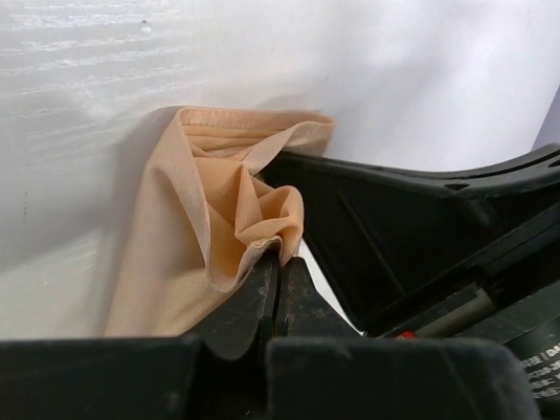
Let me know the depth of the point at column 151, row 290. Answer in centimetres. Roughly 15.8 cm.
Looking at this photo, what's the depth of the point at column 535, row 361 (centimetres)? Around 13.4 cm.
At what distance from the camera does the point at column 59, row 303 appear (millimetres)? That's 148 mm.
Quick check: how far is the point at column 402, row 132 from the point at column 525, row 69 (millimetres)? Estimated: 223 mm.
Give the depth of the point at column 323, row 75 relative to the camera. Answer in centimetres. Close to 19.2 cm.
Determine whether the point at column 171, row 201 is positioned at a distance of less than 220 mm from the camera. yep
